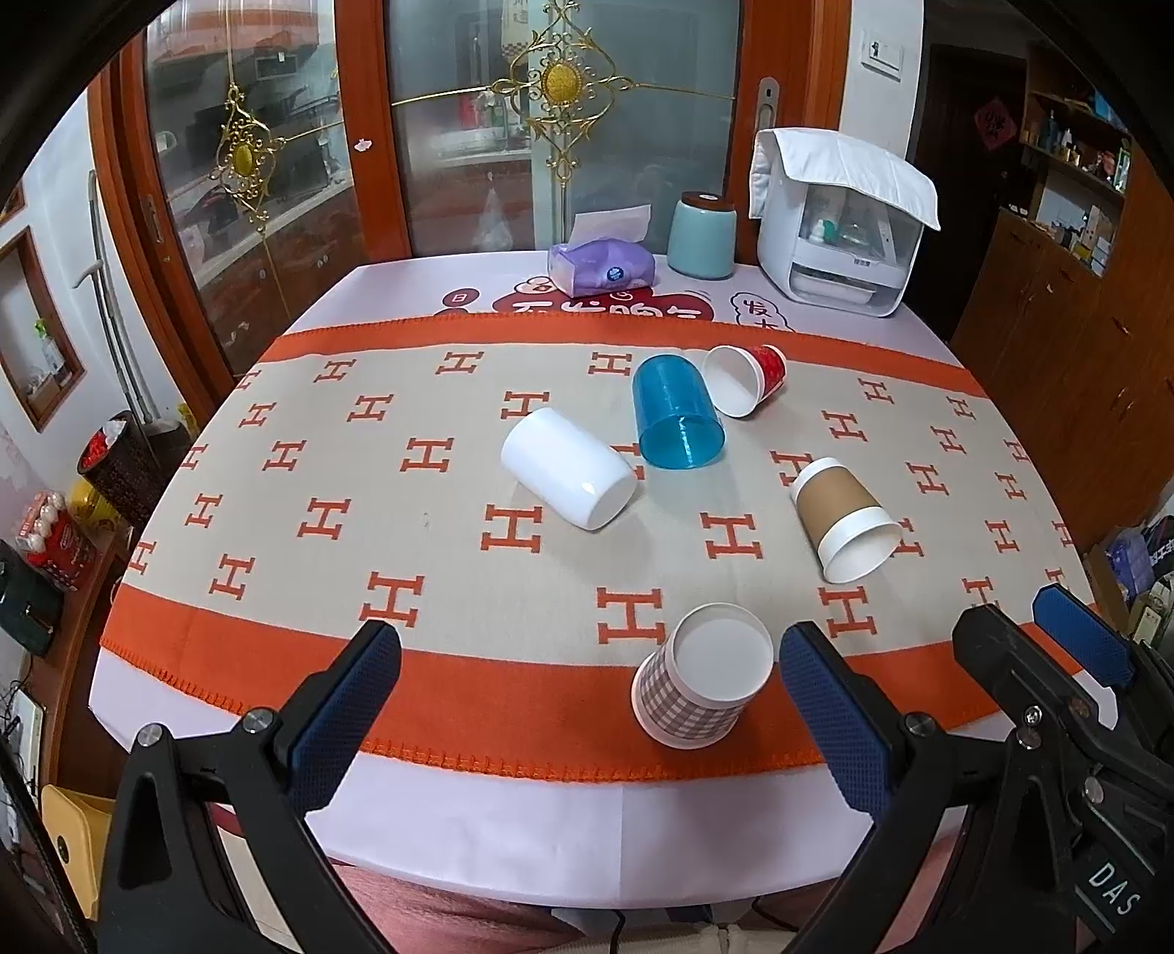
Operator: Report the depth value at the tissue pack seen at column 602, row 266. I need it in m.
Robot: 0.581 m
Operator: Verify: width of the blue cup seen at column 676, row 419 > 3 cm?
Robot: yes
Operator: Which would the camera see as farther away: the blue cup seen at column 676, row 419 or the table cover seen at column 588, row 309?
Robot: the table cover
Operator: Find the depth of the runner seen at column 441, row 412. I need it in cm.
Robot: 43.9 cm
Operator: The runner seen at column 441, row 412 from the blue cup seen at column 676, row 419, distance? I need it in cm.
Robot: 23.6 cm
